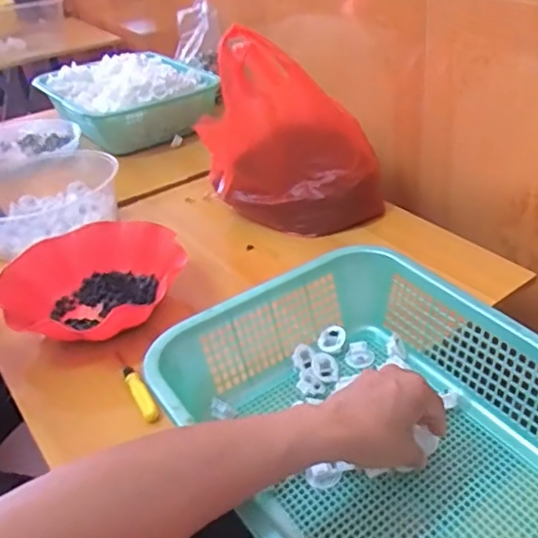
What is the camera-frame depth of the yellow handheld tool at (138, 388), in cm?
64.8
